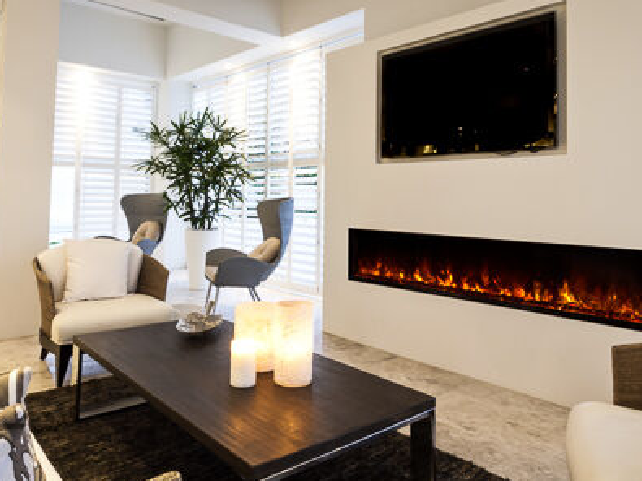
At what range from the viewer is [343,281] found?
3.87m

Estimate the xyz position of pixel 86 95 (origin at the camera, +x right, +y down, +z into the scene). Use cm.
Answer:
(-318, -198, 679)

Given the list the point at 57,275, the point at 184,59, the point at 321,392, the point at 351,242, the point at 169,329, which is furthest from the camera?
the point at 184,59

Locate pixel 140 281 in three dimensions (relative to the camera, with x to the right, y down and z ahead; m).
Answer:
(-1.19, 0.27, 3.32)

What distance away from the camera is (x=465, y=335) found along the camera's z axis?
3034mm

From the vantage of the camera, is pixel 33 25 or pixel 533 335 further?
pixel 33 25

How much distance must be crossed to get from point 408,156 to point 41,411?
2600mm

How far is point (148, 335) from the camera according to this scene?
2.34 m

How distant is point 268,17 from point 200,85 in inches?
105

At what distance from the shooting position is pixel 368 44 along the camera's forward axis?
3.66 meters

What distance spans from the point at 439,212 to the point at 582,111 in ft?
3.35

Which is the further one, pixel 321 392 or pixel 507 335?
pixel 507 335

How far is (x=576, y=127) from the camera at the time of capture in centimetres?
254

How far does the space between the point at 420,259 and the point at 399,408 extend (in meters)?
1.96

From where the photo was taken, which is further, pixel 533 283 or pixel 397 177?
pixel 397 177

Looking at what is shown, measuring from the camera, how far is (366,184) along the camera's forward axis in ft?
12.1

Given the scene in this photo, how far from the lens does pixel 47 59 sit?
3.90 metres

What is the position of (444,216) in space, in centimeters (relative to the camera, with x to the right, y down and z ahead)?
(80, -15, 316)

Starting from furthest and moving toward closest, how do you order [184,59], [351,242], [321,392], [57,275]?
1. [184,59]
2. [351,242]
3. [57,275]
4. [321,392]

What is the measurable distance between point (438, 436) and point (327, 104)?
2.72 metres

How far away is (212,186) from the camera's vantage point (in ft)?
19.1

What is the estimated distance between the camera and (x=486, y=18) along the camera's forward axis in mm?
2953

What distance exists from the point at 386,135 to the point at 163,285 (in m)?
1.84
